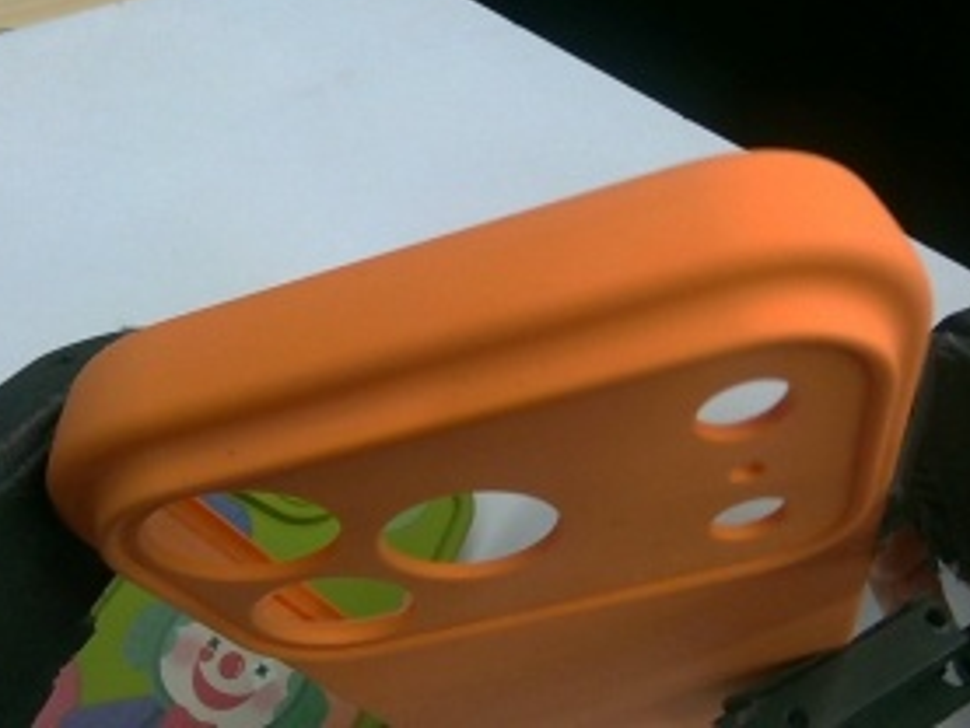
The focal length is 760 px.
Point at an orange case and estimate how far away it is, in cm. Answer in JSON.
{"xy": [506, 358], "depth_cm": 5.9}
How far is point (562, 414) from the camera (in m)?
0.062
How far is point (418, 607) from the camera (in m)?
0.091
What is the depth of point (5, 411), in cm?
6.9
